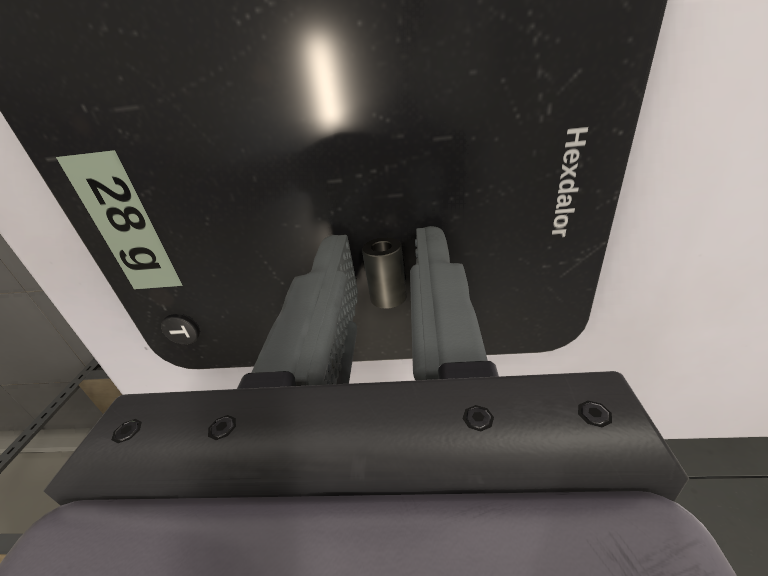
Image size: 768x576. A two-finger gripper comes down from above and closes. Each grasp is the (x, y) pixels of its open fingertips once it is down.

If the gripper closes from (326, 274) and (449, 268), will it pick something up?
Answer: Yes

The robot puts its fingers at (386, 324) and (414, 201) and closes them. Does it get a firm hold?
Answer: Yes

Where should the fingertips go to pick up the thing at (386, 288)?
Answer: [[341, 271], [431, 263]]

